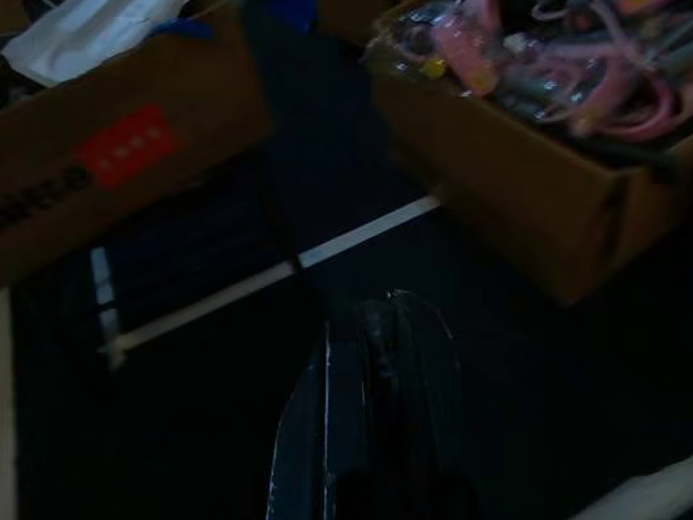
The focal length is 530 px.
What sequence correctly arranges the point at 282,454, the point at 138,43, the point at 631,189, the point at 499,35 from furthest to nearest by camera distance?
the point at 499,35
the point at 631,189
the point at 138,43
the point at 282,454

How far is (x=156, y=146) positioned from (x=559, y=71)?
1.754 ft

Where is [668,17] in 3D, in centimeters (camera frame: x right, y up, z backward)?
(41.8, 31.5, -68.3)

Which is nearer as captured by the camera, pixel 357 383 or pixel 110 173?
pixel 357 383

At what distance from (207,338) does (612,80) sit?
2.493 ft

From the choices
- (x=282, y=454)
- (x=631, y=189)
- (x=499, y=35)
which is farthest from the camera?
(x=499, y=35)

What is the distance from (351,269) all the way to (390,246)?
0.283 feet

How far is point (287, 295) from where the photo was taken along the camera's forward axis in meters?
0.987

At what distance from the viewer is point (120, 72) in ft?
1.657

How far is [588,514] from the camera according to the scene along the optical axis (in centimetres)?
71.7

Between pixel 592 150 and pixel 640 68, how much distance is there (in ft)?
0.424

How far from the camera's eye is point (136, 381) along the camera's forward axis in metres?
0.945

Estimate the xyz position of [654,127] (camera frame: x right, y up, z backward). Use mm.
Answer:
(384, 166, -661)

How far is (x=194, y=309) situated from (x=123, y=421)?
8.99 inches

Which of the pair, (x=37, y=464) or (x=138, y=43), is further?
(x=37, y=464)

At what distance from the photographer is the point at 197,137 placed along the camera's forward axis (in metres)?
0.608

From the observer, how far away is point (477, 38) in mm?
756

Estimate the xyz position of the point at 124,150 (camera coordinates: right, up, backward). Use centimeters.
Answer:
(-24.0, 11.8, -56.2)

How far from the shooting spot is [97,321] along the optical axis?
1028 millimetres

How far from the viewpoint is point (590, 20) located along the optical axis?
0.724 m

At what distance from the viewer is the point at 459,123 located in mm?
790

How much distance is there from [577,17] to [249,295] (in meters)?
0.705

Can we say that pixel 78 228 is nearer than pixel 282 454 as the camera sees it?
No
